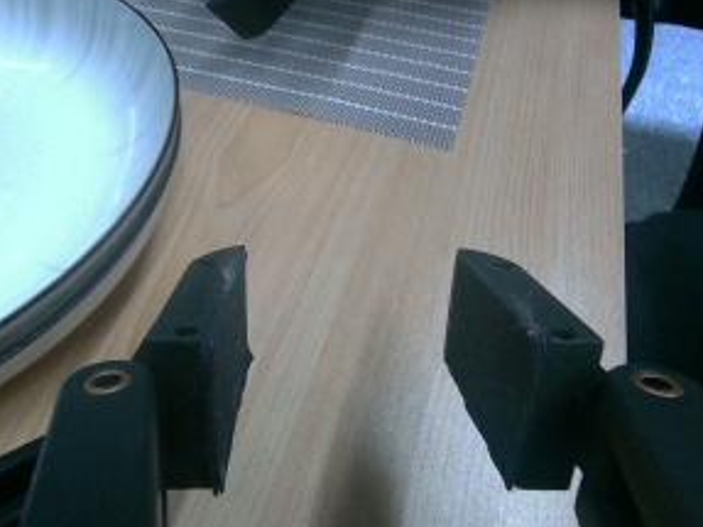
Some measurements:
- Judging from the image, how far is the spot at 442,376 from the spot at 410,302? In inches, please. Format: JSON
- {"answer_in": 0.9}
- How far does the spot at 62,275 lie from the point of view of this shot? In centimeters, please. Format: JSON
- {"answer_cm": 10.3}
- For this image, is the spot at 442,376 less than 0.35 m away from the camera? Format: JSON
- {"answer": true}
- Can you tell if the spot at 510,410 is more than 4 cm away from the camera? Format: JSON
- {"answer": true}
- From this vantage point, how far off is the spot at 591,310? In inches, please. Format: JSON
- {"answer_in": 6.4}
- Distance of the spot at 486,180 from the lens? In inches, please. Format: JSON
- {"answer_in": 7.5}
